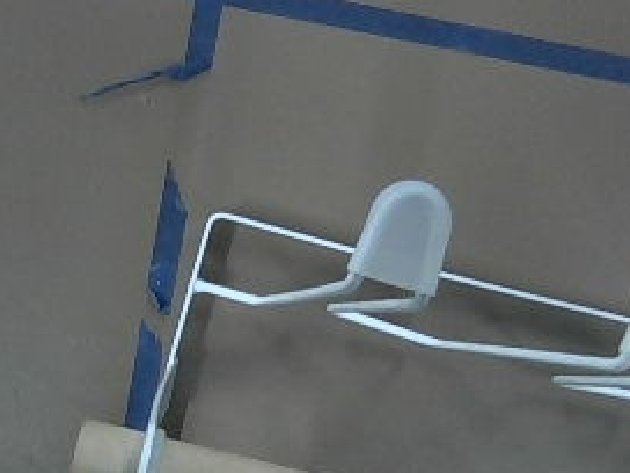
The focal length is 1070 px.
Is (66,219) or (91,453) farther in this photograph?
(66,219)

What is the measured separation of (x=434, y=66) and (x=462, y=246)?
0.068 metres

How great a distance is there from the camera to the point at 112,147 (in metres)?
0.398

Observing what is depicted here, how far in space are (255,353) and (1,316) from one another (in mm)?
96

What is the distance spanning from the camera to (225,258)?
0.399 meters

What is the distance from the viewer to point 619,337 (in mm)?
409

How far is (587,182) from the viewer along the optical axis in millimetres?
411

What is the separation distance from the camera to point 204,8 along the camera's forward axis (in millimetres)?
402

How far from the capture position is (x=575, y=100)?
41.1 cm

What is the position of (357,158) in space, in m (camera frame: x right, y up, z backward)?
(0.016, 0.029, -0.405)

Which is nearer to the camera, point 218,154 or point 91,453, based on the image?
point 91,453

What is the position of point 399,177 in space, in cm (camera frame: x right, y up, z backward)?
(3.1, 2.2, -40.5)

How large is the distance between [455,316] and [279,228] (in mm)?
74

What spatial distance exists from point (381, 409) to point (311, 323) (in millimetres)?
42

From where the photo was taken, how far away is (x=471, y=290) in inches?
15.97

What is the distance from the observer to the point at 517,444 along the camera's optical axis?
0.406 metres

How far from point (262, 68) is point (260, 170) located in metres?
0.037

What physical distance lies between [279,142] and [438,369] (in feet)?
0.342

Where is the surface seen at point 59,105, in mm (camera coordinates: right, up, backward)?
(-94, 48, -397)

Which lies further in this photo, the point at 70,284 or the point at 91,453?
the point at 70,284

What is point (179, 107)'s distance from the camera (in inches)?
15.76
